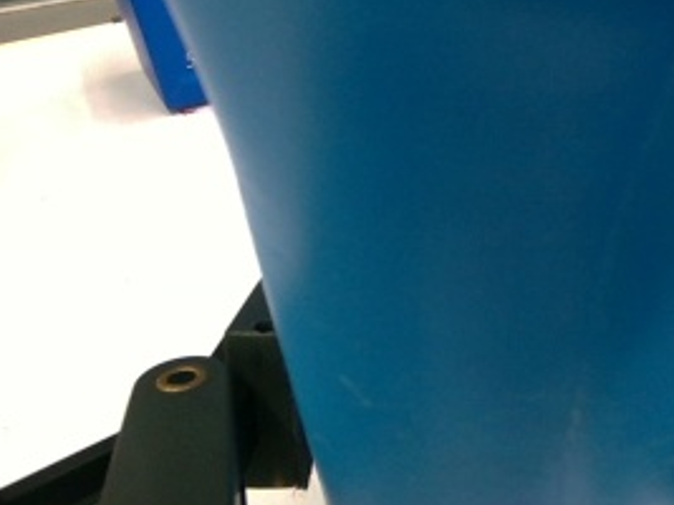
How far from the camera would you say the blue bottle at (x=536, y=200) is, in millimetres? 40 millimetres.
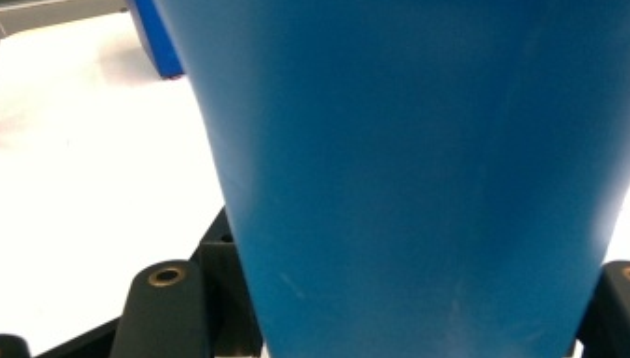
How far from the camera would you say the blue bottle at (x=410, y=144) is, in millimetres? 42 millimetres.
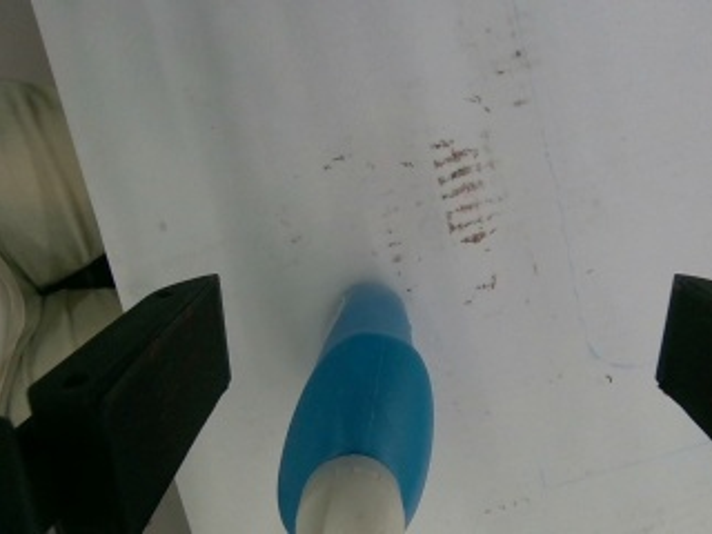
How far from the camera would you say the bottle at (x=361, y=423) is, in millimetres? 159 millimetres.
